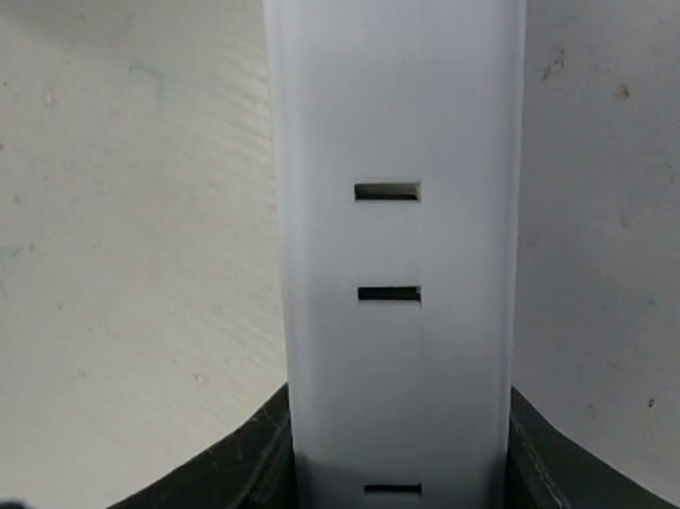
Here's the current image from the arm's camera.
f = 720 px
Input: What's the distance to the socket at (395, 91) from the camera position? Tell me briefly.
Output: Maybe 3.3 inches.
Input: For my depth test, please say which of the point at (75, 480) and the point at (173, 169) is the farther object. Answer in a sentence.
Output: The more distant is the point at (75, 480).
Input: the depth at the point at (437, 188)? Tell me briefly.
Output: Estimated at 3.4 inches.
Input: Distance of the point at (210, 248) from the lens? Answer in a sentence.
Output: The depth is 8.0 inches.
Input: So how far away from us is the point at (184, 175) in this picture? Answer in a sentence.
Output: The camera is 7.9 inches from the point at (184, 175).
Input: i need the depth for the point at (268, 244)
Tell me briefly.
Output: Roughly 7.6 inches.
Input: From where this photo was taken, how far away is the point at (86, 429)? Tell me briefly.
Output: Around 9.9 inches.
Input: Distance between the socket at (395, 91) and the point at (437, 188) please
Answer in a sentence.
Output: They're about 0.5 inches apart.
